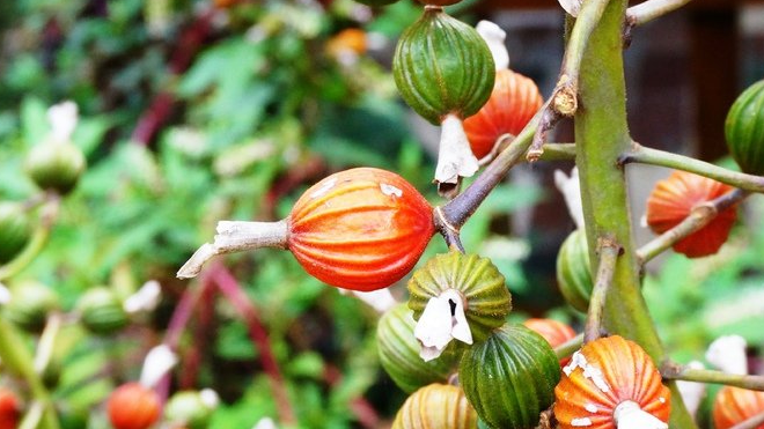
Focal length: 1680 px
Checking: how far is the ripening orange pod at 615,404 from my camera right now? Answer in a sentence.

It's 20.6 cm away.

distance from camera to the unripe green pod at 442,67? Tell me briefly.

21.7 cm, roughly.

The spot at pixel 351,192 is how far from the camera? Answer in a sentence.

I'd estimate 21.1 cm.

Is the spot at pixel 614,270 at less than 40 cm from the camera?

Yes.

How far does the spot at pixel 621,226 lie from the point of view of this shot? Tell me briefly.

Estimated at 22.9 cm.

